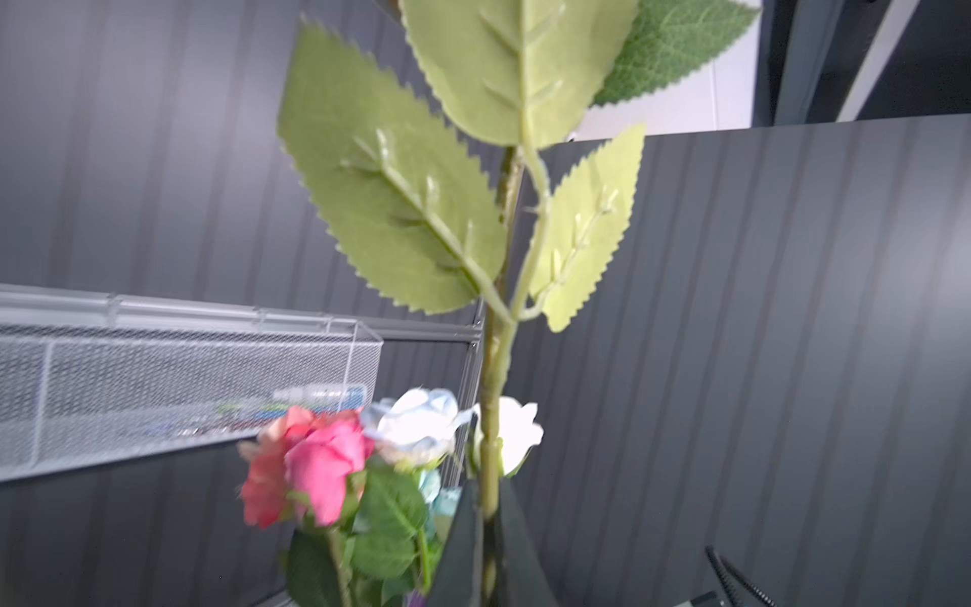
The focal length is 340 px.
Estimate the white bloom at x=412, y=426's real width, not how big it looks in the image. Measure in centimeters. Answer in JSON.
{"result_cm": 6.9}
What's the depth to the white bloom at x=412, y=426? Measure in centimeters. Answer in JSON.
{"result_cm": 23.6}
